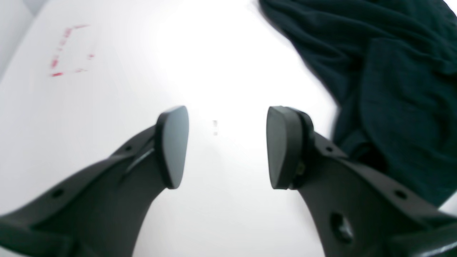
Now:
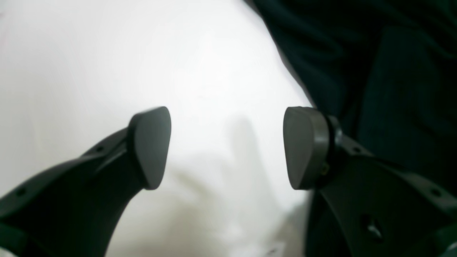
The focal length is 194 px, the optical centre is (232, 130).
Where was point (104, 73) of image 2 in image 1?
[181, 69]
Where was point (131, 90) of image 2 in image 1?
[201, 79]
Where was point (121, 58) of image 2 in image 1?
[193, 60]
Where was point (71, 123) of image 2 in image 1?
[157, 99]
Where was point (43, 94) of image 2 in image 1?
[136, 82]
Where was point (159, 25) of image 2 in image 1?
[220, 40]
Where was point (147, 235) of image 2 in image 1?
[213, 165]
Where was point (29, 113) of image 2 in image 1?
[126, 93]
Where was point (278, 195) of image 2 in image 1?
hidden
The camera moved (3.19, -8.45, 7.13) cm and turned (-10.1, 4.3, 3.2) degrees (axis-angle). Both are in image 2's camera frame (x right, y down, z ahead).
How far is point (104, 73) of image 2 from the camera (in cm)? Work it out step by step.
Match in image 1: (181, 69)
Lens distortion: small
Corrected for the turn = (181, 69) rotated by (10.1, -4.3, -3.2) degrees = (156, 30)
Disparity in x = 156 - 104 = 52 px
Pixels from centre = 156 - 232 = -76 px
Depth = (focal length × move right - pixels from centre × move ahead) / disparity = (194 × 3.19 - (-76) × 7.13) / 52 = (618.86 - (-541.88)) / 52 = 1160.74 / 52 = 22.3 cm
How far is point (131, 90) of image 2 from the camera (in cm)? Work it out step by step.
Match in image 1: (201, 79)
Lens distortion: small
Corrected for the turn = (201, 79) rotated by (10.1, -4.3, -3.2) degrees = (179, 42)
Disparity in x = 179 - 131 = 48 px
Pixels from centre = 179 - 232 = -53 px
Depth = (focal length × move right - pixels from centre × move ahead) / disparity = (194 × 3.19 - (-53) × 7.13) / 48 = (618.86 - (-377.89)) / 48 = 996.75 / 48 = 20.8 cm
